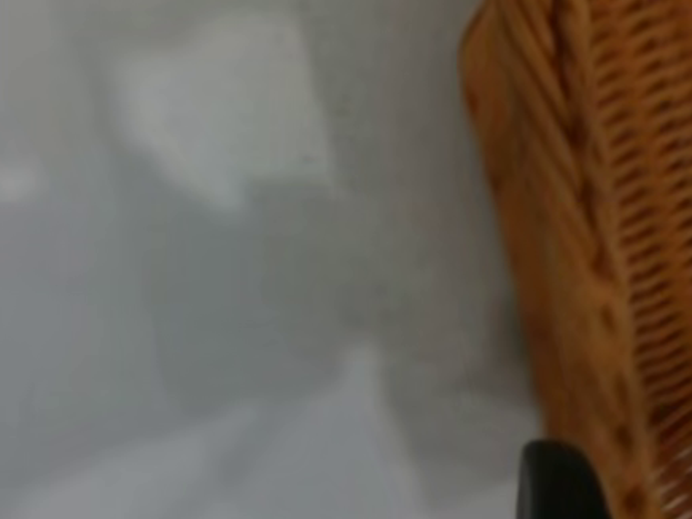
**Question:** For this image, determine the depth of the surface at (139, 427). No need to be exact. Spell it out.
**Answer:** Twenty-five centimetres

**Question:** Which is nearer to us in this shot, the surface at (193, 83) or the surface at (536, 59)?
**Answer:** The surface at (536, 59)

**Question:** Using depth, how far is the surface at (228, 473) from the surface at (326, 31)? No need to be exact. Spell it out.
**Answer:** Twelve centimetres

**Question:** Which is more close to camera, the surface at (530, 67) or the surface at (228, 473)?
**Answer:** The surface at (530, 67)

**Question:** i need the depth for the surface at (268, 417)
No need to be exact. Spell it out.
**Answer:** Twenty-six centimetres

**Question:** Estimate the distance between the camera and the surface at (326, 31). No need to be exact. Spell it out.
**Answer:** Twenty-five centimetres

